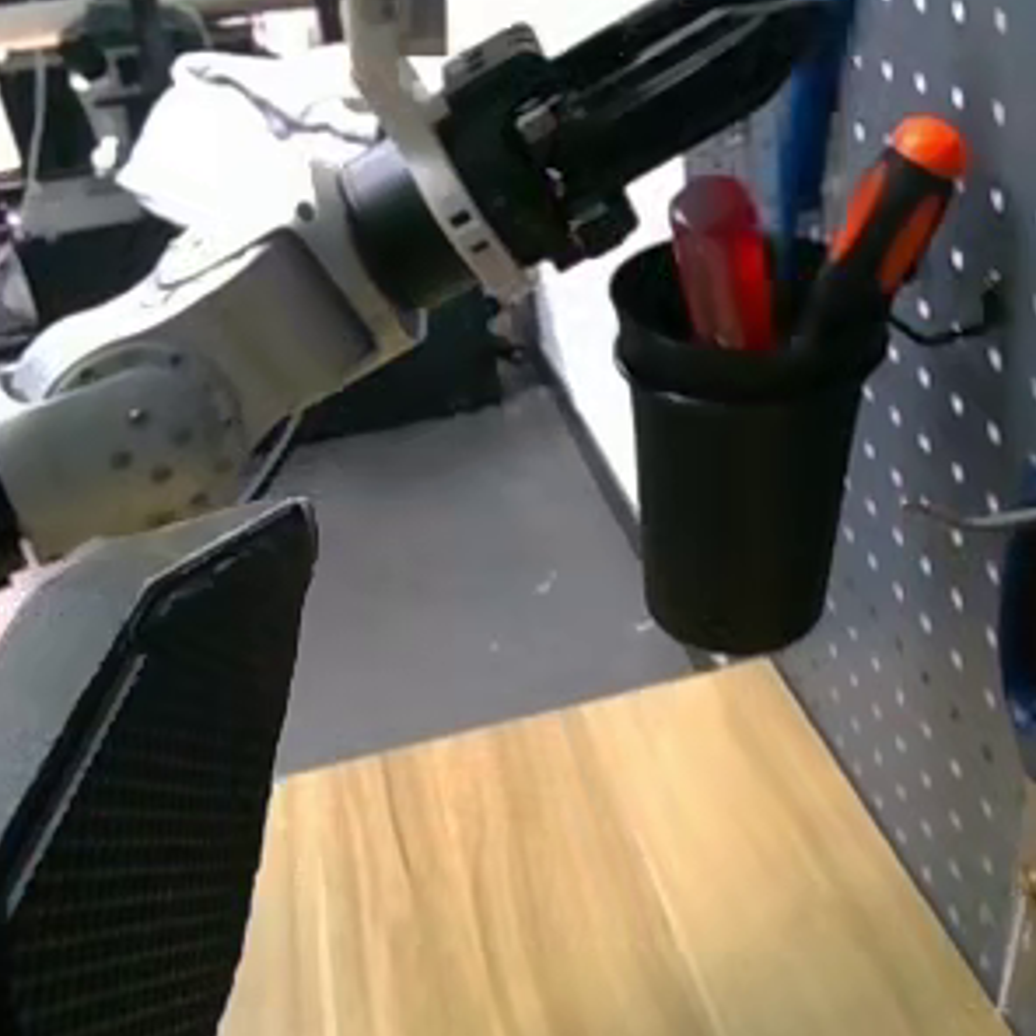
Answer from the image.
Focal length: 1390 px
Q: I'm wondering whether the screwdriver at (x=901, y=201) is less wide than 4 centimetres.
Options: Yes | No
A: Yes
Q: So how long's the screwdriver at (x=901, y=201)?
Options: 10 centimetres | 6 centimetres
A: 6 centimetres
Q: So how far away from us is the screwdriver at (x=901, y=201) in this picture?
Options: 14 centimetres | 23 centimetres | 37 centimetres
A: 37 centimetres
